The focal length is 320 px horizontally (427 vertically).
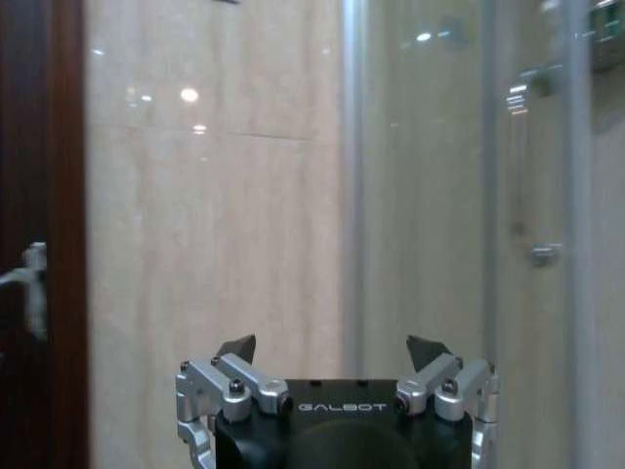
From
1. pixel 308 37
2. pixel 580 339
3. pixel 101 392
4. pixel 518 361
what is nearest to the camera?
pixel 580 339

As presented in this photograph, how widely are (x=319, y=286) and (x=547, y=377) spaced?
449 millimetres

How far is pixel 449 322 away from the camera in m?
0.483

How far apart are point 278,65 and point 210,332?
45.0 cm

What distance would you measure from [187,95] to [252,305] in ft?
1.147

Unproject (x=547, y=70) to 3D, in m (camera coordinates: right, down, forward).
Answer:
(0.239, -0.130, 0.331)

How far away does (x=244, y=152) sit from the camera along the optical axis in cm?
67.5

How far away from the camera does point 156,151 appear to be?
2.079 feet

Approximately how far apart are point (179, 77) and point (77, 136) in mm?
201

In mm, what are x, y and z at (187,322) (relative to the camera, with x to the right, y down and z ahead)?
(-263, 129, 646)

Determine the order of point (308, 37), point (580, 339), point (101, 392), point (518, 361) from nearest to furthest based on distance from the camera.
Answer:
1. point (580, 339)
2. point (518, 361)
3. point (101, 392)
4. point (308, 37)

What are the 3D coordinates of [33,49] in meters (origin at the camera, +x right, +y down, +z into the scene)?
(-0.582, -0.289, 0.658)

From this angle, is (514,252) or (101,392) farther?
(101,392)

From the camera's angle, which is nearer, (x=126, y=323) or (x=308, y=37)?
(x=126, y=323)

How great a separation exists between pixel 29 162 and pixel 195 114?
35.3cm

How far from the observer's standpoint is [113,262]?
61.4 cm

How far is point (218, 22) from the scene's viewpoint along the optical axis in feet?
2.177

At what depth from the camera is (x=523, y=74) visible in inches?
14.21

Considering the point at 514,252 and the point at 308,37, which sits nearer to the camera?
the point at 514,252

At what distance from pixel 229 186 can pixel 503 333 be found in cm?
52.5

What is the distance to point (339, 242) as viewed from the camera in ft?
2.390

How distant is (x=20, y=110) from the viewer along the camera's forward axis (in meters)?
0.653

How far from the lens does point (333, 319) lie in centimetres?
72.4
